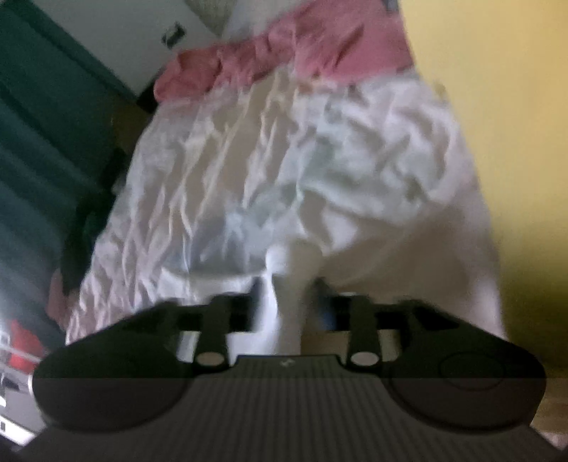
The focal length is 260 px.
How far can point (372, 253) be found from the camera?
19.0cm

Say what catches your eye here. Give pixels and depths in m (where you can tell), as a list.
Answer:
- pink blanket (284, 52): 0.465 m
- yellow cloth (496, 107)
- crumpled pale sheet (266, 159): 0.336 m

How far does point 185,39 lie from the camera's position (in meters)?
1.053

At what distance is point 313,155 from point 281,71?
0.258 metres

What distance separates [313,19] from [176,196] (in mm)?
461

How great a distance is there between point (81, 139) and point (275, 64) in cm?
136.1

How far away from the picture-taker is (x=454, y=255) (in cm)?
15.5

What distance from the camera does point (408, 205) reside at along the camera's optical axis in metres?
0.191

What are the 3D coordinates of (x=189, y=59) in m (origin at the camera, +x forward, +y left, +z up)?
(0.596, 0.279, 0.458)

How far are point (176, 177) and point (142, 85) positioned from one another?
54.61 inches

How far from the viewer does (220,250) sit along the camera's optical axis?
12.01 inches

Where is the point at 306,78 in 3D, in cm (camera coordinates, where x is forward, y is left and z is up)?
(36.7, -2.7, 22.6)

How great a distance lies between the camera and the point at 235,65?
549 millimetres

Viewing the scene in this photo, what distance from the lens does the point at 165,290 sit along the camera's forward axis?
1.022 feet

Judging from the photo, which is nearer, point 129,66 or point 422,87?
point 422,87

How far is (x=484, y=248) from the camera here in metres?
0.142

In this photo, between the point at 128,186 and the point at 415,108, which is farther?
the point at 128,186

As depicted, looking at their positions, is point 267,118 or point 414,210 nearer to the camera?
point 414,210
